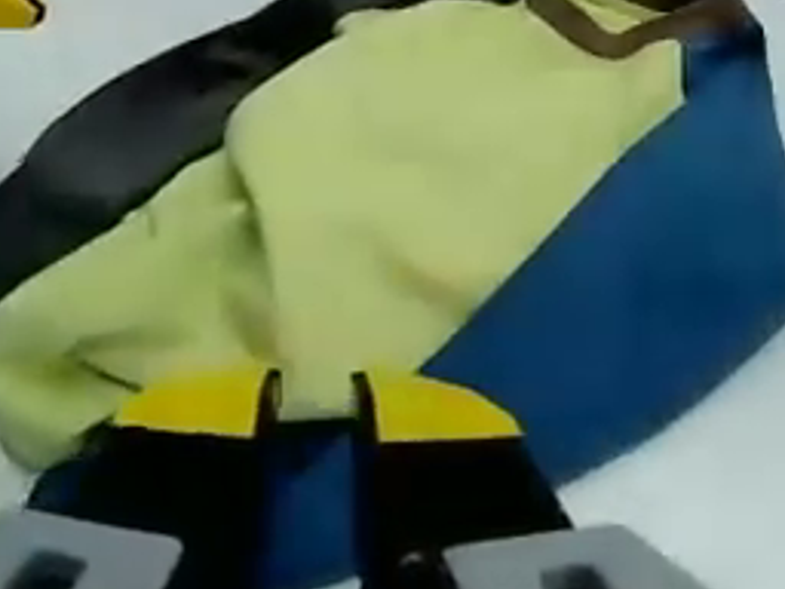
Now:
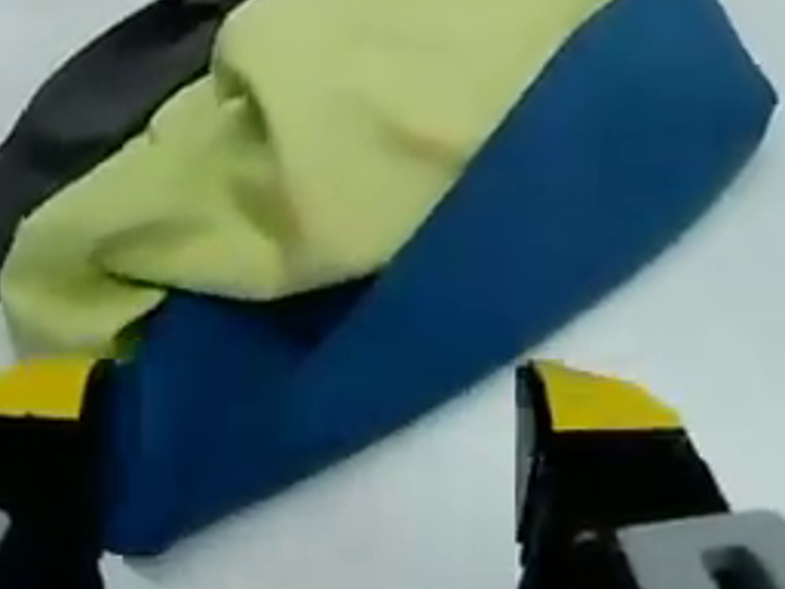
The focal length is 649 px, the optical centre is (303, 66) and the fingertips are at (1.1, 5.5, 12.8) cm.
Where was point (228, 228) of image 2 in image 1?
[213, 342]
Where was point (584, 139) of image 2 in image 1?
[611, 288]
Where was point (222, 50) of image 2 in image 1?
[233, 139]
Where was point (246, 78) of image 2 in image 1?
[251, 182]
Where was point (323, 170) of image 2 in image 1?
[321, 298]
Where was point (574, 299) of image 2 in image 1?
[586, 456]
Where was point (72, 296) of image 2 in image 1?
[49, 384]
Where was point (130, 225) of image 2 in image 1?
[108, 328]
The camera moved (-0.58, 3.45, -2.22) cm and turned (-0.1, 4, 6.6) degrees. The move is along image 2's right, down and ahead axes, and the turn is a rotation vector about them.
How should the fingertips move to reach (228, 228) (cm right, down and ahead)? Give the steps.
In image 1: (213, 342)
Lens distortion: too large to triangulate
Estimated depth ≈ 20.5 cm
Right of the camera = (x − centre x) × depth ÷ focal length = (228 − 303) × 20.5 ÷ 649 = -2.4 cm
Down from the camera = (y − centre y) × depth ÷ focal length = (228 − 66) × 20.5 ÷ 649 = 5.1 cm
Offset = (right, down, depth) − fingertips = (-2.4, 5.1, 20.5) − (1.1, 5.5, 12.8) = (-3.5, -0.4, 7.7) cm
Would closing now pinch that exact spot? no
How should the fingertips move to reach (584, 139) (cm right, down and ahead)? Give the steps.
In image 1: (611, 288)
Lens distortion: too large to triangulate
Estimated depth ≈ 20.8 cm
Right of the camera ≈ 9.7 cm
Down from the camera ≈ 2.5 cm
Offset = (right, down, depth) − fingertips = (9.7, 2.5, 20.8) − (1.1, 5.5, 12.8) = (8.6, -3.0, 8.0) cm
Would closing now pinch that exact spot? no
